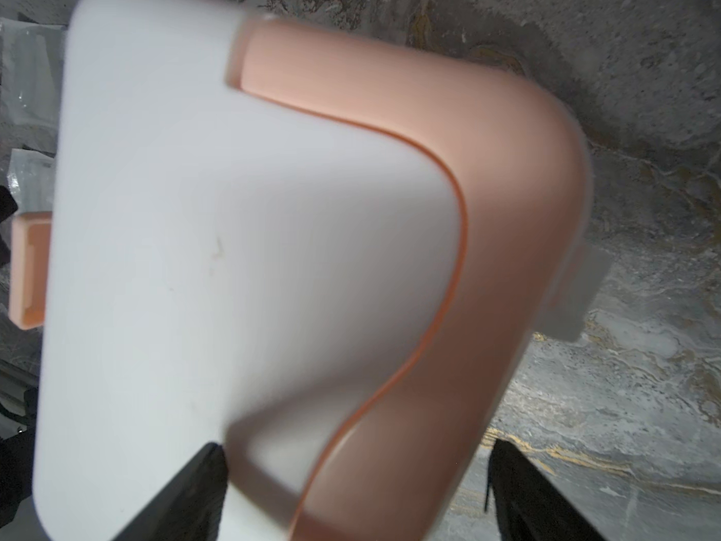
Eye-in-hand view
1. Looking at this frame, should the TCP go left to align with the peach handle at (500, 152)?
No
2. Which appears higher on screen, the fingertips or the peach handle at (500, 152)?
The peach handle at (500, 152)
